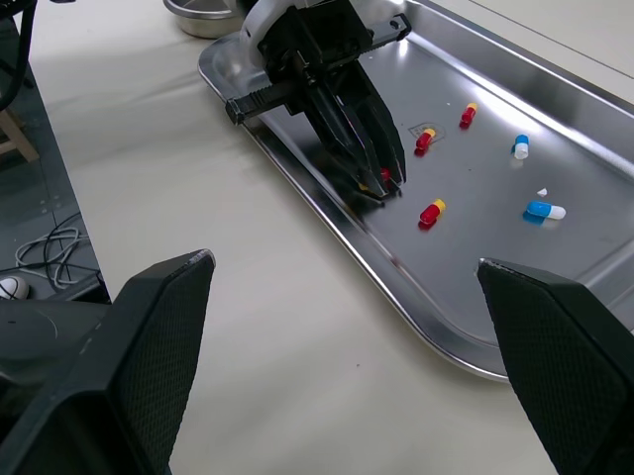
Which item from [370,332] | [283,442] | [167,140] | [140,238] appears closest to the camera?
[283,442]

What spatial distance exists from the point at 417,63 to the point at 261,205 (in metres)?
0.193

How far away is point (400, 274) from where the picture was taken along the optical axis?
0.171 m

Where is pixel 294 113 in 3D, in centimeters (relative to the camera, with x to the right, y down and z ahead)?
(-1.3, -7.9, 23.7)

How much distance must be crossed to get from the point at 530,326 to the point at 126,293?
8.0cm

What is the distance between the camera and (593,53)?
0.315 m

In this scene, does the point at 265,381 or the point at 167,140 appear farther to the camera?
the point at 167,140

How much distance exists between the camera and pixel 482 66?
290 millimetres

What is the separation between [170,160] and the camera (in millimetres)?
245

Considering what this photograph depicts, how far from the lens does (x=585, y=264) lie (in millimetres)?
198

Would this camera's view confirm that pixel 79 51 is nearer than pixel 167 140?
No

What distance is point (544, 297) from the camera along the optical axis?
2.92 inches

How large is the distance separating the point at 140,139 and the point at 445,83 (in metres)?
0.229

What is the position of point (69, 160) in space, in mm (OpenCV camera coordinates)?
(-161, -53, 250)

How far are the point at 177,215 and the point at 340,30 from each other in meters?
0.133

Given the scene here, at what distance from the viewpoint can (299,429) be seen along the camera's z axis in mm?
150

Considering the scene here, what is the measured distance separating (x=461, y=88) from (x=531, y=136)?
0.218ft

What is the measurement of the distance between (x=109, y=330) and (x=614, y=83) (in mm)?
373

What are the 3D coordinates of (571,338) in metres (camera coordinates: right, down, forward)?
(0.045, 0.017, 0.067)

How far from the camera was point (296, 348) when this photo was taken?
0.558 ft

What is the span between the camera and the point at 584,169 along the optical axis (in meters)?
0.240

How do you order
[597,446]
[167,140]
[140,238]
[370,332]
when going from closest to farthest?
[597,446] → [370,332] → [140,238] → [167,140]

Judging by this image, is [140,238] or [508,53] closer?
[140,238]
